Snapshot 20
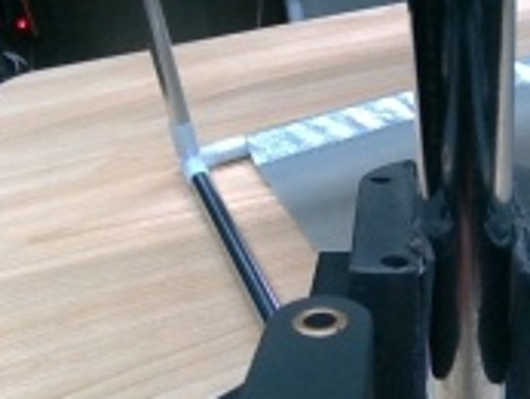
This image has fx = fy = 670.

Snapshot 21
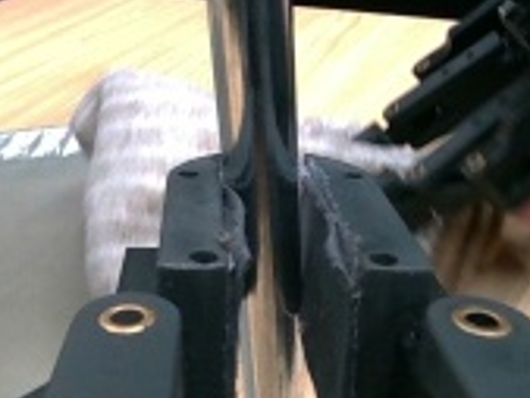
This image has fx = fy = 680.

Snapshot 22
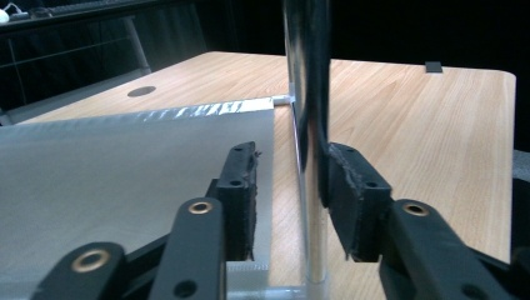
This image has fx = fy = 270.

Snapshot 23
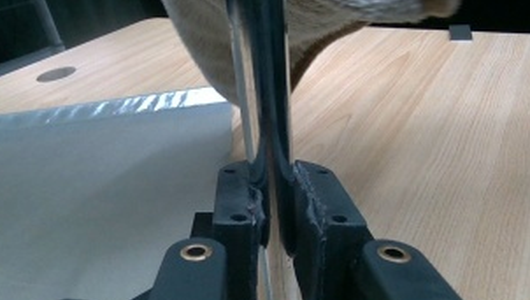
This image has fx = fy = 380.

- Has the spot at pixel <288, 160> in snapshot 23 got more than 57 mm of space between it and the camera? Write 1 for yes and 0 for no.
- 1
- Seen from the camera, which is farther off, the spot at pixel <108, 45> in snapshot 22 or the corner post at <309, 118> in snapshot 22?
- the spot at pixel <108, 45> in snapshot 22
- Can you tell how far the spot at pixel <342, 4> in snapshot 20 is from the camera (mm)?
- 1695 mm
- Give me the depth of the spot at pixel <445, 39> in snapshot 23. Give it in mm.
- 440 mm
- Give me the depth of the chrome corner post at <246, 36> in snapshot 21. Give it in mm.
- 89 mm
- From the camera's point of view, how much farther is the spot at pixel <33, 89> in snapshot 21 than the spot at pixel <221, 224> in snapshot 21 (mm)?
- 359 mm
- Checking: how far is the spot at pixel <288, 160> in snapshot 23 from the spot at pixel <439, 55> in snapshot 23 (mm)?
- 367 mm
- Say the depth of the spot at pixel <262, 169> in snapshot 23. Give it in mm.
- 91 mm
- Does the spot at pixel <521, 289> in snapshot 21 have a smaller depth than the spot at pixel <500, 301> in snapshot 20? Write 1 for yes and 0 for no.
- 0
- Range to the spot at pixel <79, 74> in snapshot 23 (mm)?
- 465 mm
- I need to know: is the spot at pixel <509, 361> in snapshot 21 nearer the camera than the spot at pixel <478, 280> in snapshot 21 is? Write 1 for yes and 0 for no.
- 1
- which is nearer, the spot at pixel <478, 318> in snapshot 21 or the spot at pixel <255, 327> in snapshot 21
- the spot at pixel <478, 318> in snapshot 21
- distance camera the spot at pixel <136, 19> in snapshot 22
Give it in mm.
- 1783 mm
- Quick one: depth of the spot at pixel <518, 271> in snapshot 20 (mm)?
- 78 mm
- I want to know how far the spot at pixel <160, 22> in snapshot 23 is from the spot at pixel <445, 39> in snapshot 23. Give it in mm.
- 448 mm
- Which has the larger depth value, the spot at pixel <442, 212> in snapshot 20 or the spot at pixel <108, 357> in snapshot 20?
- the spot at pixel <108, 357> in snapshot 20
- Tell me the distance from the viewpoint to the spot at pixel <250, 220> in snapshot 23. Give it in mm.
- 77 mm
